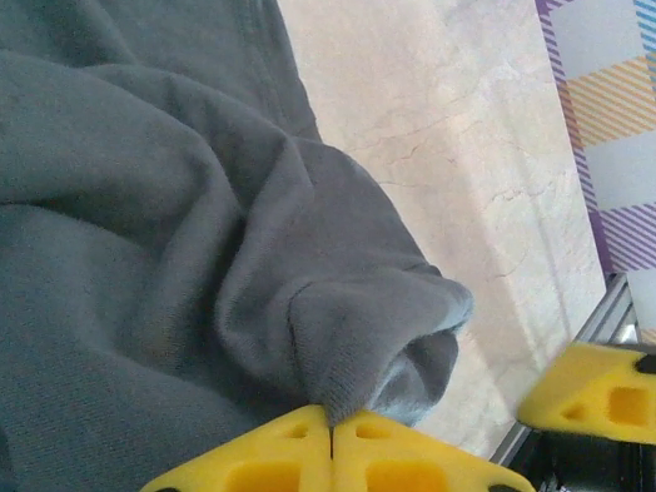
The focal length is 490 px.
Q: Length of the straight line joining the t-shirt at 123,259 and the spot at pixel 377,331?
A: Roughly 9.0 centimetres.
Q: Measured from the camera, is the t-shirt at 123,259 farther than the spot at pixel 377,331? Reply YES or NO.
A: YES
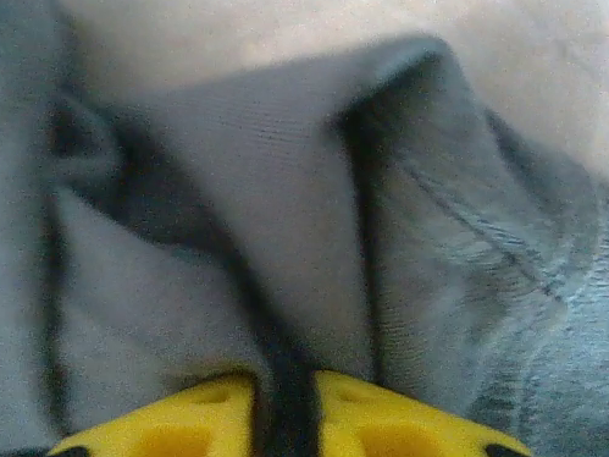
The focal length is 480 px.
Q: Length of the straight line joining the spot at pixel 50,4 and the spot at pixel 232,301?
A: Roughly 7.5 centimetres.
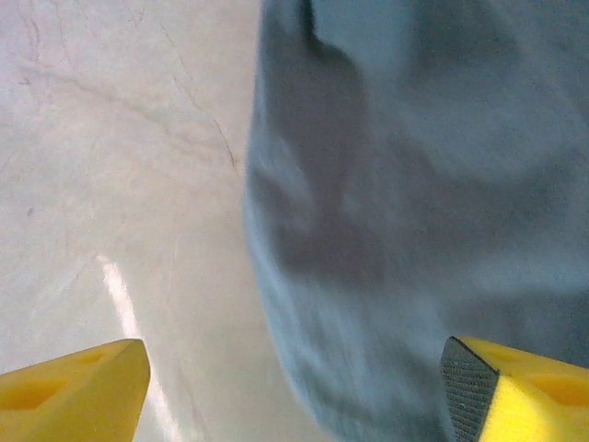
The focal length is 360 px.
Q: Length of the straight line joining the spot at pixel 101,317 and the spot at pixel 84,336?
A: Roughly 1.0 centimetres.
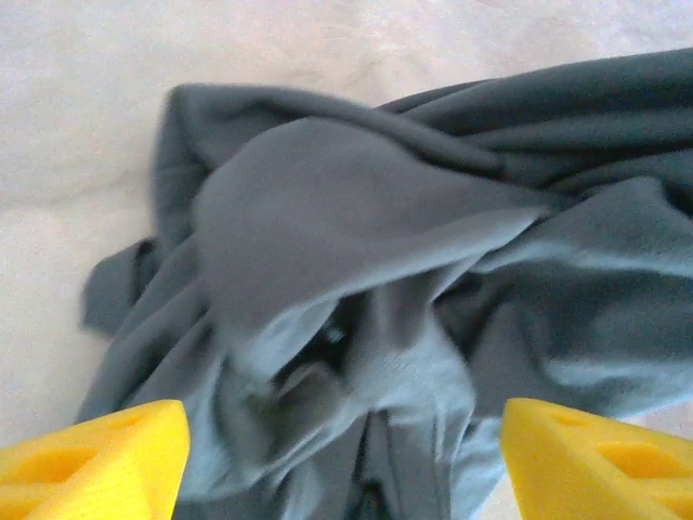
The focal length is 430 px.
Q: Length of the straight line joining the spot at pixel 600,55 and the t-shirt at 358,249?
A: Roughly 40.6 centimetres.
